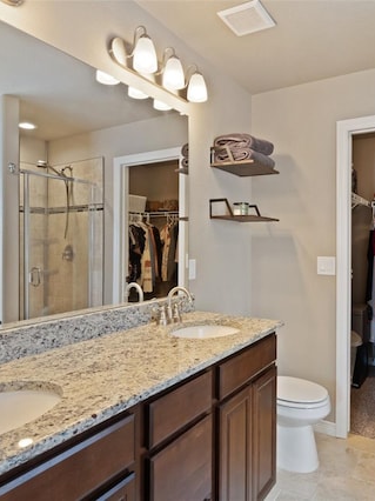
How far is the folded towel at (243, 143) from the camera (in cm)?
225.0
